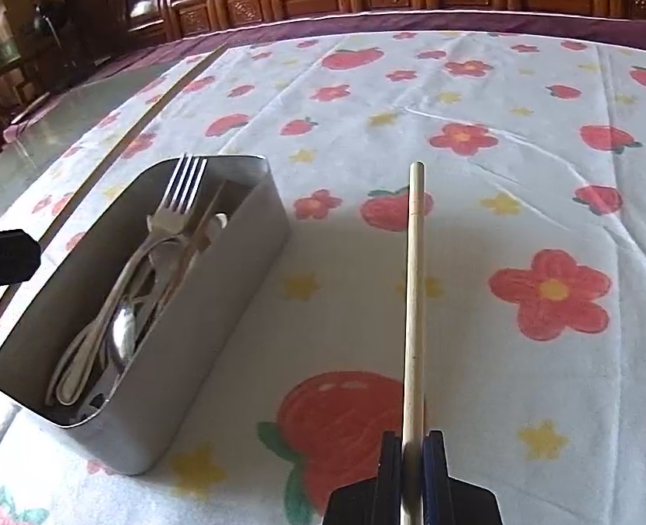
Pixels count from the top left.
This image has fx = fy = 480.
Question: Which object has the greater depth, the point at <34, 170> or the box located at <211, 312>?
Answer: the point at <34, 170>

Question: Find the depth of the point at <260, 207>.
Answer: 11.5 inches

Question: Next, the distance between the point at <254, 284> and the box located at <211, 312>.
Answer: 1.7 inches

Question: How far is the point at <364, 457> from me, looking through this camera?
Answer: 8.0 inches

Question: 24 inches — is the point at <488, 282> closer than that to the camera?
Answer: yes

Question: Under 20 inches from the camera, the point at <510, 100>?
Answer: yes

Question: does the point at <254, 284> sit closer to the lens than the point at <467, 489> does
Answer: no

